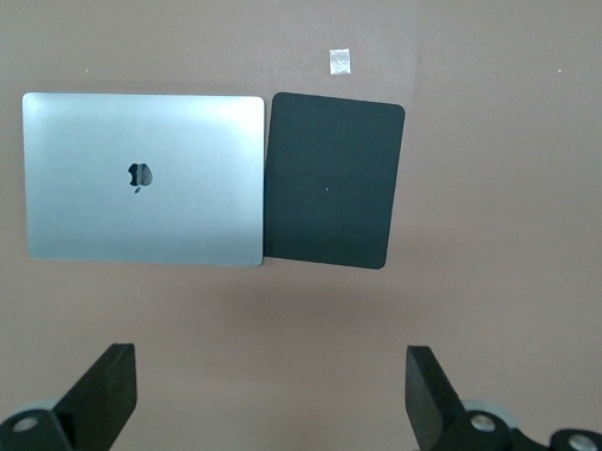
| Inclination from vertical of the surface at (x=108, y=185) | 89 degrees |
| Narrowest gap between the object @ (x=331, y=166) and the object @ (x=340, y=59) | 1.1 in |
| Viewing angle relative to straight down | 12 degrees |
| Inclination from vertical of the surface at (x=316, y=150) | 90 degrees |
